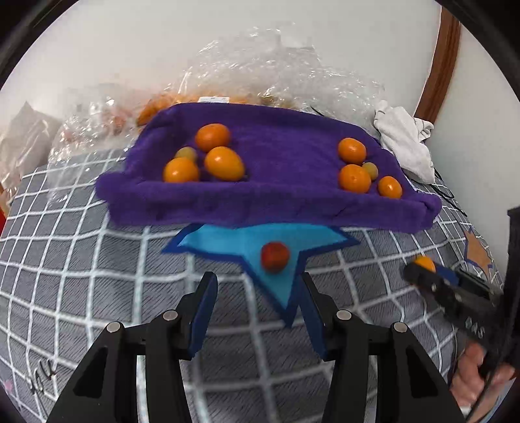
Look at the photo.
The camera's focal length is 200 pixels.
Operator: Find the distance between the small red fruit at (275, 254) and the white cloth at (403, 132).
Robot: In the real scene, the small red fruit at (275, 254) and the white cloth at (403, 132) are separated by 37.1 cm, point to point.
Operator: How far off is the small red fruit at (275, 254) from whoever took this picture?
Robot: From where the picture was taken, the small red fruit at (275, 254) is about 14.0 cm away.
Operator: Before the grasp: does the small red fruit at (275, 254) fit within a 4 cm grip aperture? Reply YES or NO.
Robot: YES.
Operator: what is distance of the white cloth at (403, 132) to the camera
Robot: The distance from the camera to the white cloth at (403, 132) is 28.3 cm.
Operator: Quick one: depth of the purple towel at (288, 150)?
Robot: The camera is separated from the purple towel at (288, 150) by 25.6 cm.
